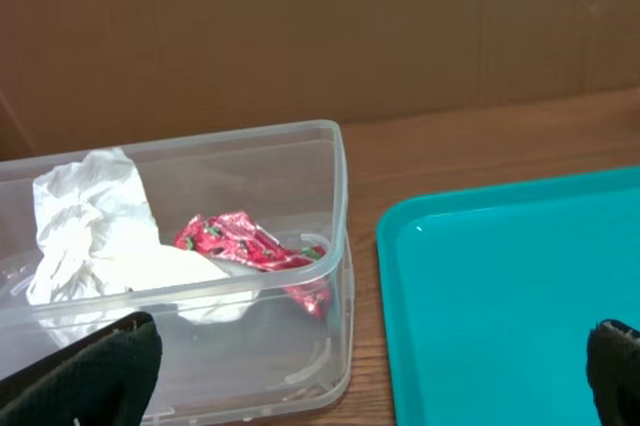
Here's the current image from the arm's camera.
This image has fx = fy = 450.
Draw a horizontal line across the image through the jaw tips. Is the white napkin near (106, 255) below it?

No.

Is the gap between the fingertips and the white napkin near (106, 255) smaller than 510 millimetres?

Yes.

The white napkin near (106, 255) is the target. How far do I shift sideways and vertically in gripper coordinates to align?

192 millimetres left and 117 millimetres down.

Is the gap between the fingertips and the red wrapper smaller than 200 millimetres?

No.

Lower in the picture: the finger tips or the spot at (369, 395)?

The spot at (369, 395).

